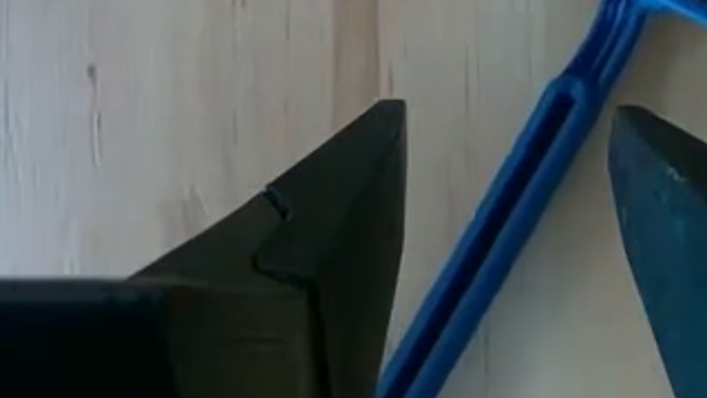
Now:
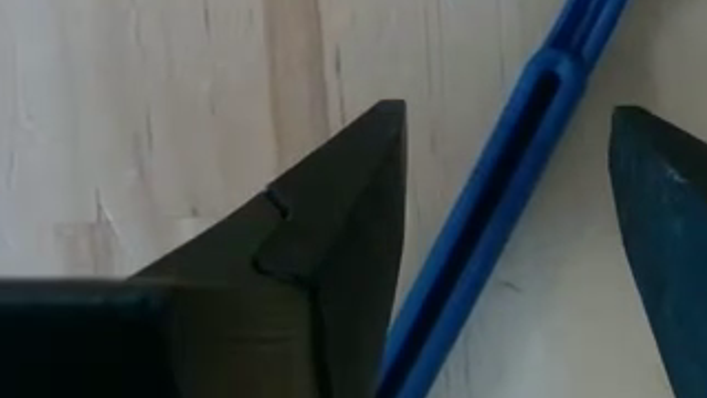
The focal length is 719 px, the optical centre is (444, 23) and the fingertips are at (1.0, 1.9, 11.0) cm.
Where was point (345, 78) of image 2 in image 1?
[396, 94]
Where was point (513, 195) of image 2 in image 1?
[528, 203]
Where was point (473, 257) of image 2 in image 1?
[486, 261]
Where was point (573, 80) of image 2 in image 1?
[586, 102]
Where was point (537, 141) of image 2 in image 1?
[551, 154]
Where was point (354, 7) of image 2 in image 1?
[407, 33]
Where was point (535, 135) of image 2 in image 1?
[550, 149]
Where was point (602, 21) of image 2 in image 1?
[616, 52]
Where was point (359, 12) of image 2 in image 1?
[410, 37]
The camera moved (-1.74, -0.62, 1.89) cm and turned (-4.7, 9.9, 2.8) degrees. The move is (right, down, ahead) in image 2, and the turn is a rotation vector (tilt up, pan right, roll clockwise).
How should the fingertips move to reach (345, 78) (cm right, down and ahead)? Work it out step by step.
Match in image 1: (396, 94)
Lens distortion: small
With the camera's turn undone = (396, 94) rotated by (4.7, -9.9, -2.8) degrees = (271, 41)
Parallax in x = 271 - 345 = -74 px
Pixels from centre = 271 - 444 = -173 px
Depth = (focal length * move right - pixels from centre * move ahead) / parallax = (719 * (-1.74) - (-173) * 1.89) / (-74) = (-1251.06 - (-326.97)) / (-74) = -924.09 / (-74) = 12.5 cm
Right of the camera = (x - centre x) * depth / focal length = (345 - 444) * 12.5 / 719 = -1.7 cm
Down from the camera = (y - centre y) * depth / focal length = (78 - 23) * 12.5 / 719 = 1.0 cm
Offset = (right, down, depth) - fingertips = (-1.7, 1.0, 12.5) - (1.0, 1.9, 11.0) = (-2.7, -0.9, 1.5) cm
Would the fingertips close on that exact spot? no
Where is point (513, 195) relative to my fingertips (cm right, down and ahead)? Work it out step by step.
Match in image 1: (528, 203)
Lens distortion: small
With the camera's turn undone = (528, 203) rotated by (4.7, -9.9, -2.8) degrees = (410, 139)
Parallax in x = 410 - 513 = -103 px
Pixels from centre = 410 - 444 = -34 px
Depth = (focal length * move right - pixels from centre * move ahead) / parallax = (719 * (-1.74) - (-34) * 1.89) / (-103) = (-1251.06 - (-64.26)) / (-103) = -1186.8 / (-103) = 11.5 cm
Right of the camera = (x - centre x) * depth / focal length = (513 - 444) * 11.5 / 719 = 1.1 cm
Down from the camera = (y - centre y) * depth / focal length = (195 - 23) * 11.5 / 719 = 2.8 cm
Offset = (right, down, depth) - fingertips = (1.1, 2.8, 11.5) - (1.0, 1.9, 11.0) = (0.1, 0.9, 0.5) cm
Would the fingertips close on that exact spot? maybe
